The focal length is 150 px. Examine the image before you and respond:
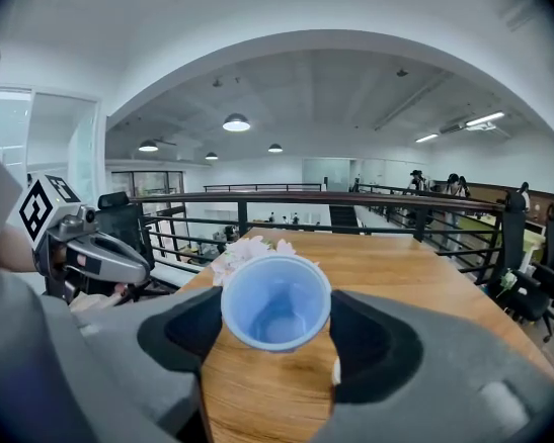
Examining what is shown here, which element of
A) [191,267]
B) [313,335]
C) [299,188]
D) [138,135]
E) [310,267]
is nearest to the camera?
[313,335]

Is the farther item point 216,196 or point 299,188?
point 299,188

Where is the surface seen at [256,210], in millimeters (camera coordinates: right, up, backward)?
(-730, 383, -5480)

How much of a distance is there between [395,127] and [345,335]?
698.4 centimetres

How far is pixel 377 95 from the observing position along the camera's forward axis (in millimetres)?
2850

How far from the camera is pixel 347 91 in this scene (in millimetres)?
2939

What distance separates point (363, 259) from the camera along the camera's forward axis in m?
0.58

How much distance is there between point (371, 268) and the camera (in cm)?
51.2

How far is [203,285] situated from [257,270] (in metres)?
0.41

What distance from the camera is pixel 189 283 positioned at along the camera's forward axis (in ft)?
1.41

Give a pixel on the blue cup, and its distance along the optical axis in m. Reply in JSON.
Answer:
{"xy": [275, 314], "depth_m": 0.108}

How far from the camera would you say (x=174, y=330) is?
1.92 inches

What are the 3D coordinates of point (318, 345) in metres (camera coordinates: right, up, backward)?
(0.083, -0.248, -0.256)

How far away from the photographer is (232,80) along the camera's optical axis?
7.848ft

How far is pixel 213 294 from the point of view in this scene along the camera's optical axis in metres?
0.08

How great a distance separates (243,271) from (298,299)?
4.5cm

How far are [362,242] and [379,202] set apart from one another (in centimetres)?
32.0

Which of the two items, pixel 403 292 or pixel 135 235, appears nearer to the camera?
pixel 403 292
